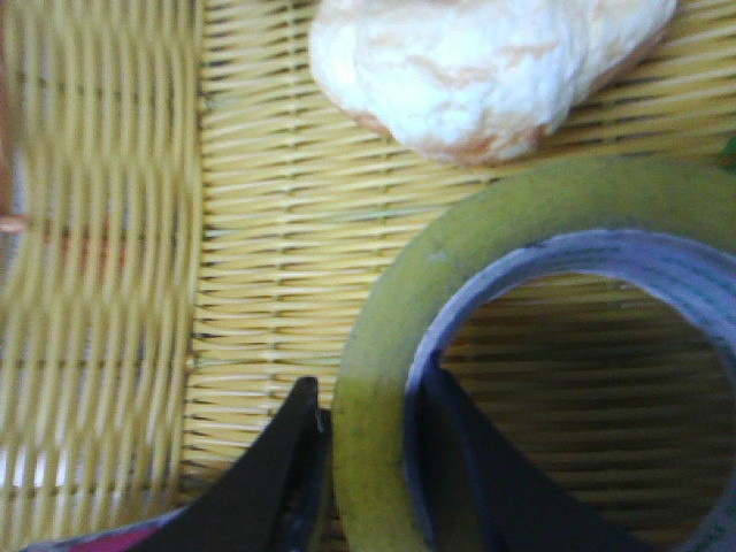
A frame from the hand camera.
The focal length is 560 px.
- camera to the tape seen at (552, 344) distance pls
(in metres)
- 0.164 metres
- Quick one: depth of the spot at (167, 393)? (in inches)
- 7.6 inches
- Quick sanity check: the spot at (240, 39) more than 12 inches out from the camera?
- nope
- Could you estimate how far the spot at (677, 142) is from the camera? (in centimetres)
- 16.1 centimetres
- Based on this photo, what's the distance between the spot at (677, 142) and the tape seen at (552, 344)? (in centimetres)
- 6.7 centimetres
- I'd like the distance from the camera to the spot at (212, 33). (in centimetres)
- 21.1 centimetres
